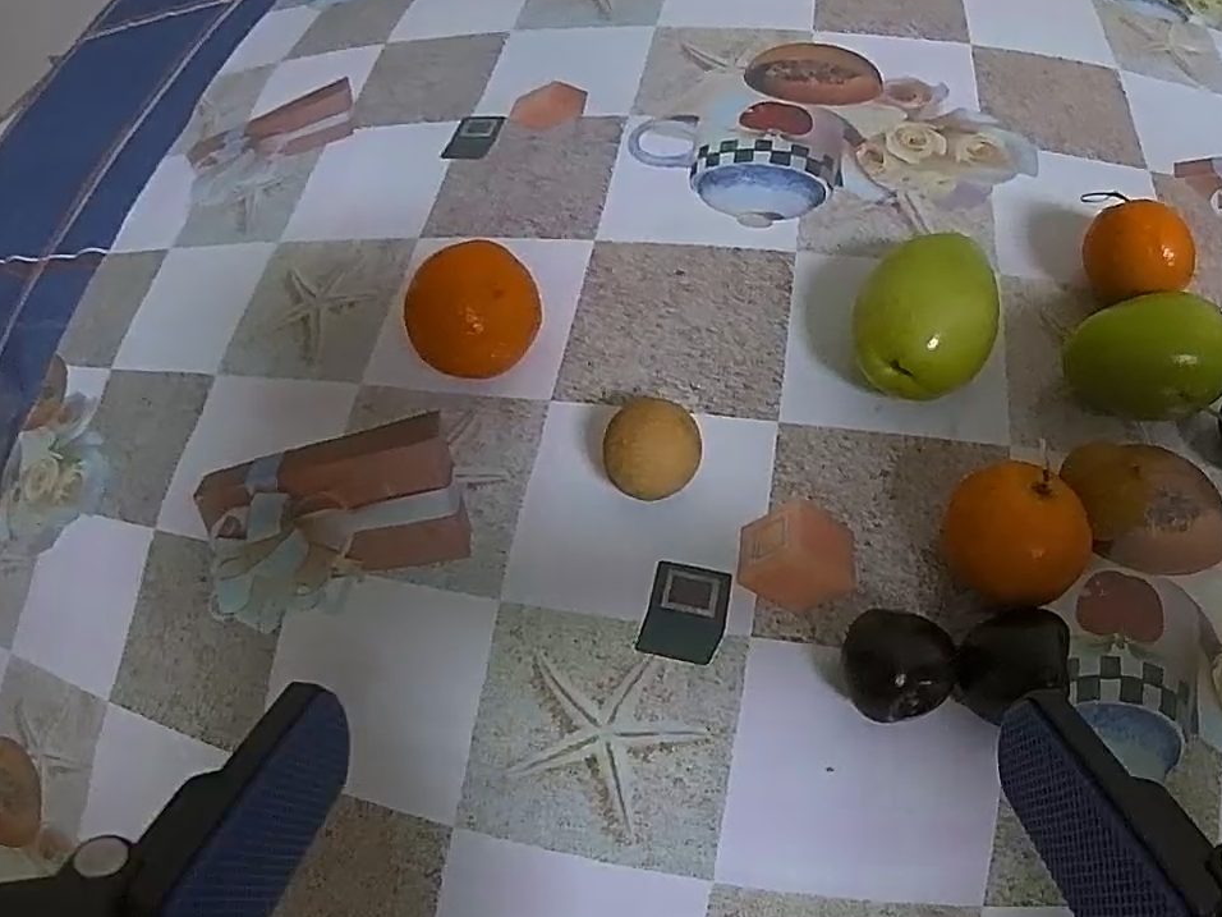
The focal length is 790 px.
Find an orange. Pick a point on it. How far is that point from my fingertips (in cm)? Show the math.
Where the fingertips would meet: pixel (665, 664), depth ~ 13.1 cm
Orange: pixel (472, 301), depth ~ 20.8 cm
Ahead = object depth - fingertip depth = 20.8 - 13.1 = 7.7 cm
Right of the fingertips ~ -5.3 cm
Down from the fingertips ~ -7.8 cm
Distance = sqrt(ahead**2 + right**2 + down**2) = sqrt(7.7**2 + (-5.3)**2 + (-7.8)**2) = 12.2 cm
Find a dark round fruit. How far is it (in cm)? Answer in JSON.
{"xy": [897, 658], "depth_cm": 16.4}
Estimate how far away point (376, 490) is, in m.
0.222
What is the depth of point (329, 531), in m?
0.218
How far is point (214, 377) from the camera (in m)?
0.251
